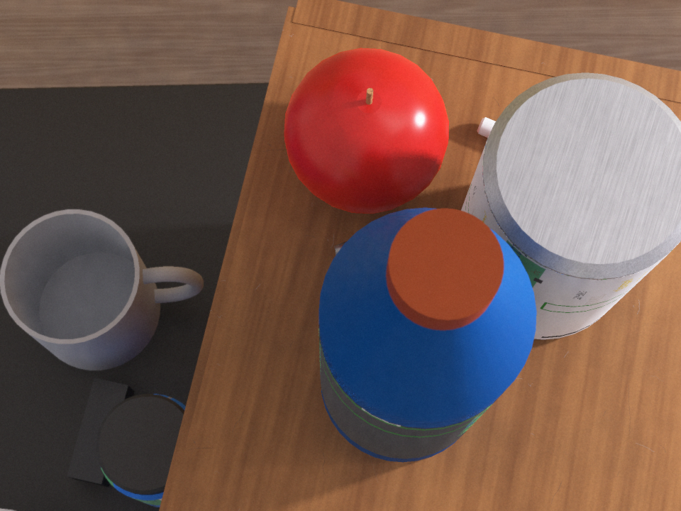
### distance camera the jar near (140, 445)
approximately 70.5 cm

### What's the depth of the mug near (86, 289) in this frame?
approximately 84.0 cm

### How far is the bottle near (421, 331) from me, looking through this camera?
approximately 31.8 cm

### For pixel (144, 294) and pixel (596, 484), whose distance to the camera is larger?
pixel (144, 294)

